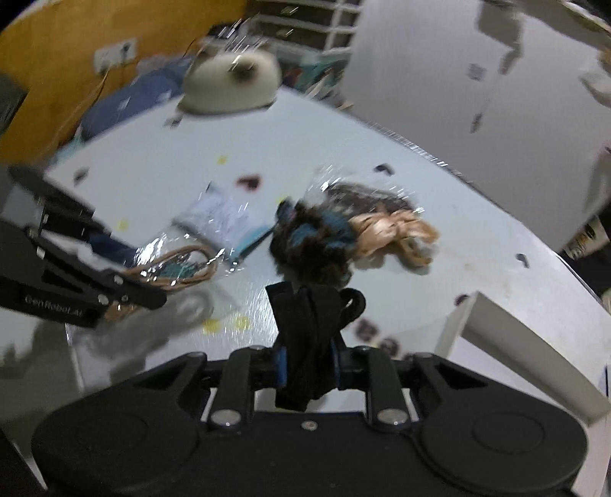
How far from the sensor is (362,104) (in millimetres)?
1049

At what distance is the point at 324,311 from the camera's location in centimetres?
12.7

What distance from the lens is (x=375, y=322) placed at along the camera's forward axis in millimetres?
261

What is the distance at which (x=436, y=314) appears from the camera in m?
0.276

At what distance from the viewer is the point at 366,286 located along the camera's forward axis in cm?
28.2

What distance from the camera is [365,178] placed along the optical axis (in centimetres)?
38.2

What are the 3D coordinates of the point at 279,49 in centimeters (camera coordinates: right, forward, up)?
(-10.8, 75.8, 73.6)

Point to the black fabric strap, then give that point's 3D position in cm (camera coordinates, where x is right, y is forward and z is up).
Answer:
[311,325], at (0.0, 12.5, -2.7)

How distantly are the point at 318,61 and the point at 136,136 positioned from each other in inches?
28.42

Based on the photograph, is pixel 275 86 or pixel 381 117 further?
pixel 381 117

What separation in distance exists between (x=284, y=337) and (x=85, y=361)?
0.686 feet

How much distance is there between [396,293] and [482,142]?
92.1 centimetres

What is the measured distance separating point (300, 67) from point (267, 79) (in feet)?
1.569

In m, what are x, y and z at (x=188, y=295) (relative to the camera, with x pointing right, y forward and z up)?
(-0.114, 0.244, -0.027)

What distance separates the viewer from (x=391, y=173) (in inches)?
15.88

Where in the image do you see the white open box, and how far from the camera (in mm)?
(516, 344), 239 mm

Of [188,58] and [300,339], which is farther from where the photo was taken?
[188,58]

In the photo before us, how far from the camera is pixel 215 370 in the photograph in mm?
84

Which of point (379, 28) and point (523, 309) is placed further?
point (379, 28)
